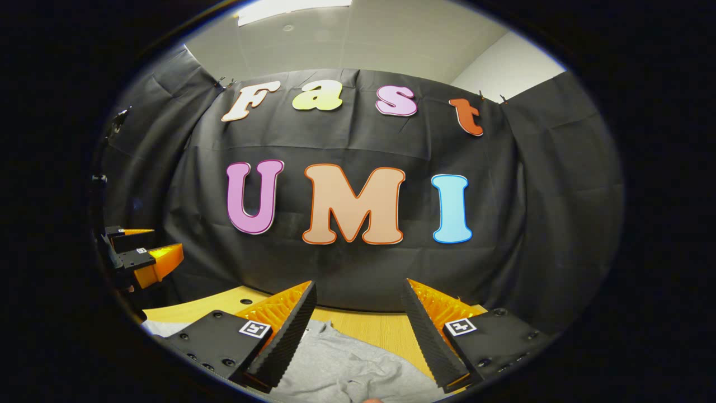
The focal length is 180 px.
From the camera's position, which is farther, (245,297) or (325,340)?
(245,297)

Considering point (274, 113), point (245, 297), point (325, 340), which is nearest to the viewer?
point (325, 340)

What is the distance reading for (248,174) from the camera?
0.606m

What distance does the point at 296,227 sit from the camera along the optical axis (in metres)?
0.631

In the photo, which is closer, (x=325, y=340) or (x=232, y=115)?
(x=325, y=340)

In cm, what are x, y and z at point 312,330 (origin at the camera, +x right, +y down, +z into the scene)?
(-14.7, 45.0, 42.7)

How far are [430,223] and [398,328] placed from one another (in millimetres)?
463

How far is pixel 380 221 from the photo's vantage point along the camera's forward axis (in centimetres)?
63.7

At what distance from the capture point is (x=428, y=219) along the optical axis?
0.644 meters

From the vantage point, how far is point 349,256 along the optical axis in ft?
2.042

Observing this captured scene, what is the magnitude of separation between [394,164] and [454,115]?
0.522 m

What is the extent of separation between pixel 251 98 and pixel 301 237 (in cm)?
83.0

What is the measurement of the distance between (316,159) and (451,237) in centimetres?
62.6

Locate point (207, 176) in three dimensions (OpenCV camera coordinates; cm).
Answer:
(-64.8, -14.5, 55.2)

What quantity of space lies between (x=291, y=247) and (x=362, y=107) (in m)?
0.767

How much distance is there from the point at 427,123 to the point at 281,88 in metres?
0.779

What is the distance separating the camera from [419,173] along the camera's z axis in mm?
685

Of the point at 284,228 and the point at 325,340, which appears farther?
the point at 284,228

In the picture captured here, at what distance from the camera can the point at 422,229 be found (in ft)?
2.086

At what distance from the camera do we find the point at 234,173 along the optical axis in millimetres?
584

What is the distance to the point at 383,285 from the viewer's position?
0.600 metres

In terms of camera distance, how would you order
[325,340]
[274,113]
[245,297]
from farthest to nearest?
[274,113] > [245,297] > [325,340]

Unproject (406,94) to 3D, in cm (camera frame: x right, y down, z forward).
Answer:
(26.1, -67.9, 77.0)
